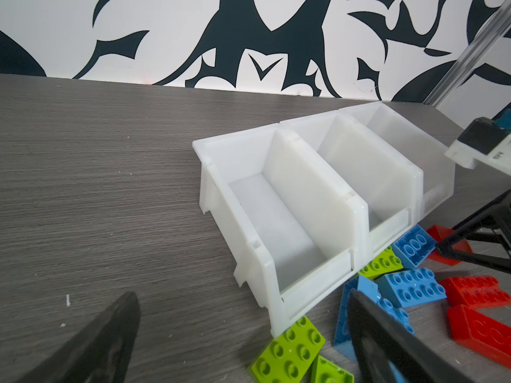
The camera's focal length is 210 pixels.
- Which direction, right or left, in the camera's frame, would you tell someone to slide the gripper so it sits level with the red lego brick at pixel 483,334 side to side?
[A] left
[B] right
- B
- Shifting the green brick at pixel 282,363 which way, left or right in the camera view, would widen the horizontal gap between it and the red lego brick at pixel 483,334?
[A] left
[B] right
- A
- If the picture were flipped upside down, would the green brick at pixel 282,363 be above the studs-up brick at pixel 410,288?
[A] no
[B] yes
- B
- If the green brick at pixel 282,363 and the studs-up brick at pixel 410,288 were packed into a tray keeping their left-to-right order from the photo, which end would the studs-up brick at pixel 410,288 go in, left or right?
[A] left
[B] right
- B
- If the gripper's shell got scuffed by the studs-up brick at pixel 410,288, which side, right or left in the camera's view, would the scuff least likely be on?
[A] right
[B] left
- B
